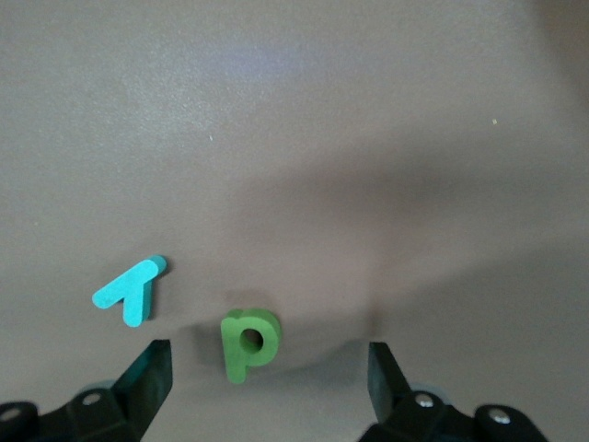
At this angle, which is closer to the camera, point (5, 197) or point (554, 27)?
point (554, 27)

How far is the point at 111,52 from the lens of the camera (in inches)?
5.42

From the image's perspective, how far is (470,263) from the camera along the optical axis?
0.145 metres

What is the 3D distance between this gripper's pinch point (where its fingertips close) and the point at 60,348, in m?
0.103

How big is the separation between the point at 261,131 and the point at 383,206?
0.186 feet

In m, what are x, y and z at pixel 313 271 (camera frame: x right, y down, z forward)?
(0.007, 0.021, 0.151)

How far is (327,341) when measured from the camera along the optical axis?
15.8 centimetres

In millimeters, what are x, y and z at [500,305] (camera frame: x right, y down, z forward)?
(85, 35, 148)

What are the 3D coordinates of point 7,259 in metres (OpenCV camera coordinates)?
(-0.132, 0.017, 0.161)

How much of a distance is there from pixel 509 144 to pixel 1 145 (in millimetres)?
206

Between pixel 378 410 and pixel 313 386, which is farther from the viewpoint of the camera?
pixel 313 386

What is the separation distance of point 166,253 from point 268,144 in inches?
2.56

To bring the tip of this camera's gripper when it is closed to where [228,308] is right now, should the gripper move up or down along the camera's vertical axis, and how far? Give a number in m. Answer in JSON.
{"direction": "up", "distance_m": 0.022}

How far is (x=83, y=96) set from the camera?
0.467 ft

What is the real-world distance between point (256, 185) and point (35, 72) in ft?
0.326

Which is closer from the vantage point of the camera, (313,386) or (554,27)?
(554,27)

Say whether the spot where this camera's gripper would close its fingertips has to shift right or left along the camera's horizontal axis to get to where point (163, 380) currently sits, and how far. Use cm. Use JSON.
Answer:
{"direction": "left", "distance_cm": 4.3}

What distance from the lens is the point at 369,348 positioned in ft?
0.471

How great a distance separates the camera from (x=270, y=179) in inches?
5.66

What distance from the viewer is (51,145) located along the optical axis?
0.148m

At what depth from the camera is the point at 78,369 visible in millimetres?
171

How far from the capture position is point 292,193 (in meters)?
0.144

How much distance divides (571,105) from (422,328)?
103 mm

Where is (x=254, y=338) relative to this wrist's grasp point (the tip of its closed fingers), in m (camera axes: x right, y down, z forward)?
(-0.008, -0.007, -0.003)

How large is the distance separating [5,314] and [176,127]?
124mm
